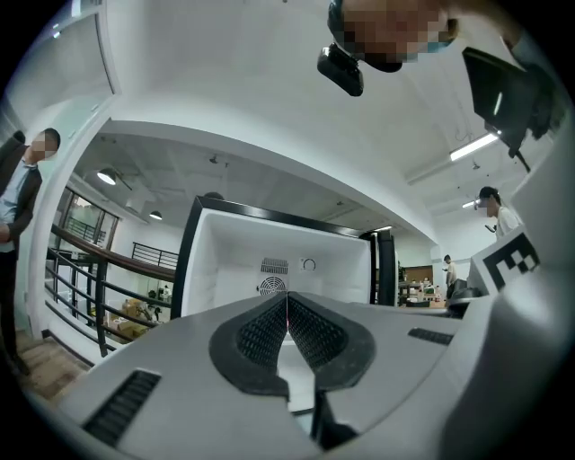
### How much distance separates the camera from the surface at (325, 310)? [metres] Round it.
The surface at (325, 310) sits about 0.07 m away.

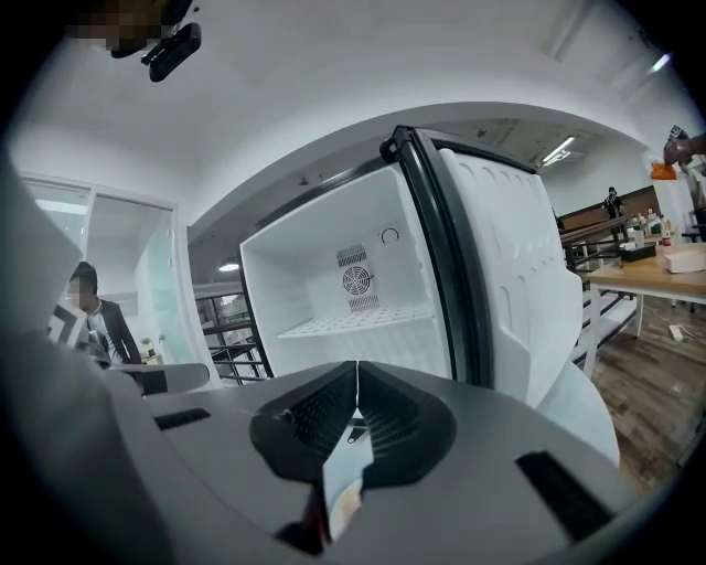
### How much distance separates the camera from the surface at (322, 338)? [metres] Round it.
The surface at (322, 338) sits about 0.51 m away.

